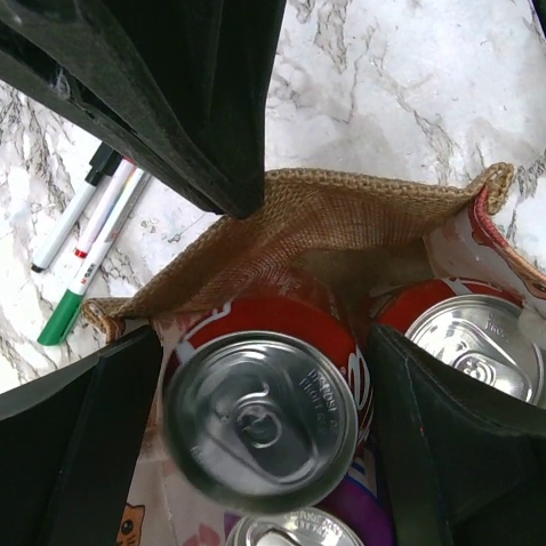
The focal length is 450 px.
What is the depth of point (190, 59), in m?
0.086
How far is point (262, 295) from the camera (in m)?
0.135
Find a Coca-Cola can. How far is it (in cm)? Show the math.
Position in the image: (269, 394)
Edge pixels: (178, 466), (355, 342)
Apparent size = √((355 − 178)² + (466 − 342)²) = 216 px
Physical size ≈ 6.0 cm
Distance from the camera = focal length × physical size / apparent size = 450 × 6.0 / 216 = 12.5 cm
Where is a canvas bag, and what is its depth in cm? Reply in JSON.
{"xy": [306, 233], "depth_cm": 16.3}
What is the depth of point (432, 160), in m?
0.264
